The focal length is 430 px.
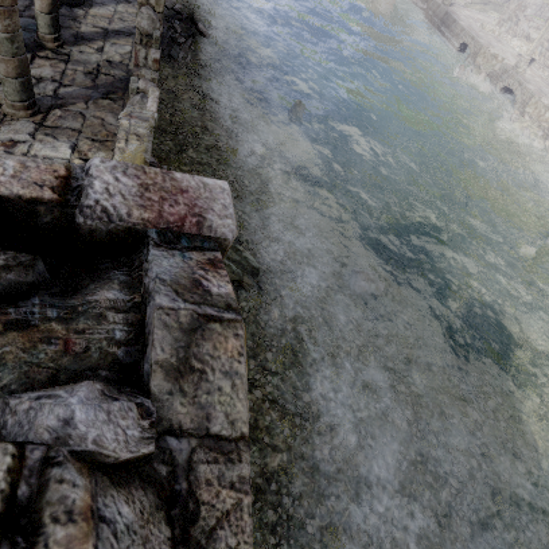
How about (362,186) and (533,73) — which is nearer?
(362,186)

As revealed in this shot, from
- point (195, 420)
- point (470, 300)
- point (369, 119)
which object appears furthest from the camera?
point (369, 119)

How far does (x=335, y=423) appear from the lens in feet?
33.9

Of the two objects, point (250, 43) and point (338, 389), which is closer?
point (338, 389)

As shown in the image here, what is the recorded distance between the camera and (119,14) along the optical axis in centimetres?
1447

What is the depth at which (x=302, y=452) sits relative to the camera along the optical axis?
31.3ft

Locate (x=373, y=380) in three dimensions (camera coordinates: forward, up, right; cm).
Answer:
(1159, -265, 258)

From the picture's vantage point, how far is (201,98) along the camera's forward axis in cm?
1738

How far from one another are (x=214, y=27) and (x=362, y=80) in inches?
379

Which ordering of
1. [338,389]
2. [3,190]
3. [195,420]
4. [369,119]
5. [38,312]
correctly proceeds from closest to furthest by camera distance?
[195,420], [38,312], [3,190], [338,389], [369,119]

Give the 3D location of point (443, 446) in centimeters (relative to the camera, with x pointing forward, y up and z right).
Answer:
(1108, -408, 412)

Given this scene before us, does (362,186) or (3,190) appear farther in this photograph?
(362,186)

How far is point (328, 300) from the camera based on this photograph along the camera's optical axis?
12822 millimetres

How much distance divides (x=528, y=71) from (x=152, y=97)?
1239 inches

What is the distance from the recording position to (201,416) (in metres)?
1.12

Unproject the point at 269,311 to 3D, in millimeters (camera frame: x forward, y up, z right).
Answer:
(11579, -902, -108)

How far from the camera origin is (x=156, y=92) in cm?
985

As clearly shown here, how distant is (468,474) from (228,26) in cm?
2487

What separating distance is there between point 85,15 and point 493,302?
17255 mm

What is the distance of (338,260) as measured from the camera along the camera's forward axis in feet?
46.7

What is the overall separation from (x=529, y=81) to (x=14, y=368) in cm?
3538

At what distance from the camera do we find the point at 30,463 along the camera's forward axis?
2.92 feet

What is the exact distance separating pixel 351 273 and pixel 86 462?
13038mm
